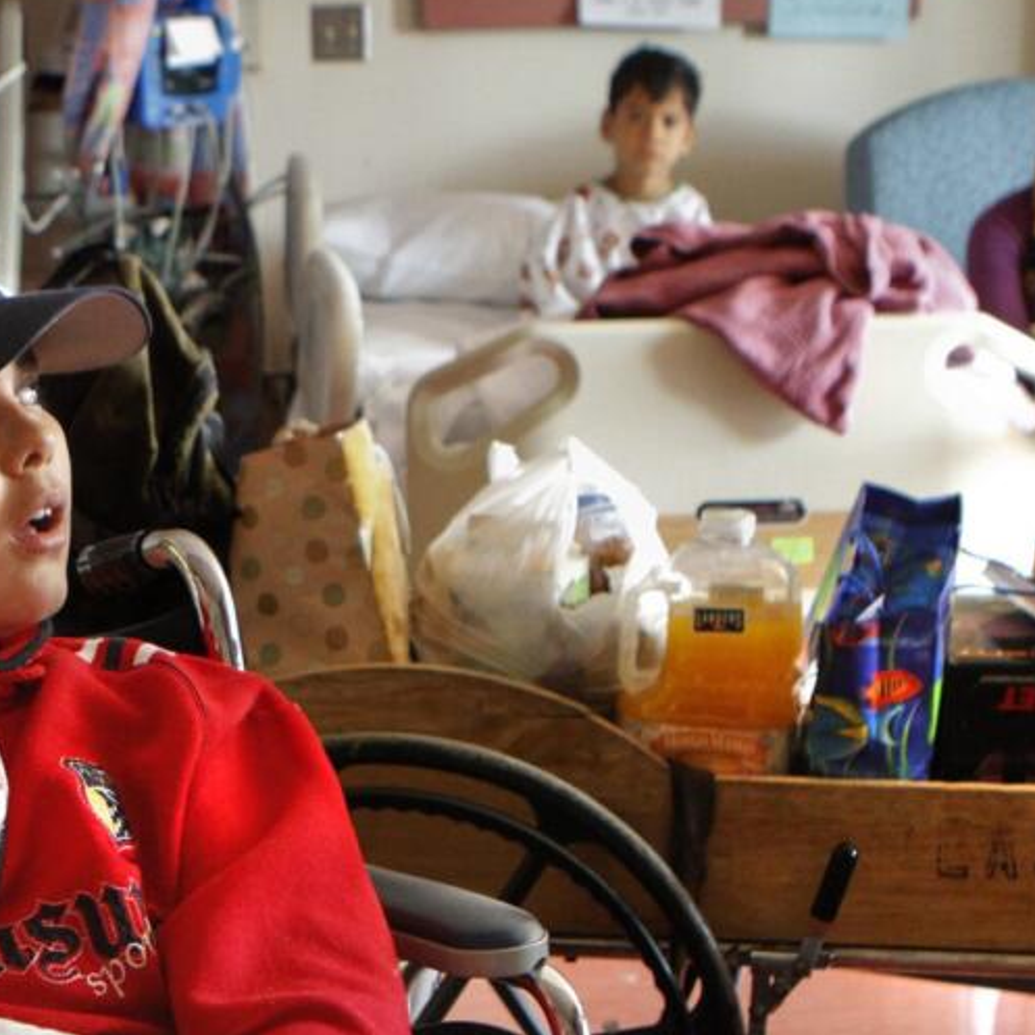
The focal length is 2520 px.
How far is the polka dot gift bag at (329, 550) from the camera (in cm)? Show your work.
Endpoints: (317, 430), (317, 671)
Actual size ≈ 19.5 cm
Apparent size = 671 - 430 = 241 px
Depth = focal length × actual size / apparent size = 2520 × 19.5 / 241 = 203.9 cm
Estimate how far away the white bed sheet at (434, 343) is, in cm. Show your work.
Endpoints: (363, 319), (529, 319)
Actual size ≈ 27.5 cm
Apparent size = 529 - 363 = 166 px
Depth = focal length × actual size / apparent size = 2520 × 27.5 / 166 = 417.5 cm
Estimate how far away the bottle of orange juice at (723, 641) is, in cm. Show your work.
Endpoints: (715, 507), (715, 774)
Actual size ≈ 19.6 cm
Apparent size = 774 - 507 = 267 px
Depth = focal length × actual size / apparent size = 2520 × 19.6 / 267 = 185.0 cm
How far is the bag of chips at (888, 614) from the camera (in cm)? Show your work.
Endpoints: (894, 490), (856, 778)
Actual size ≈ 20.7 cm
Apparent size = √((894 - 856)² + (778 - 490)²) = 290 px
Depth = focal length × actual size / apparent size = 2520 × 20.7 / 290 = 179.9 cm
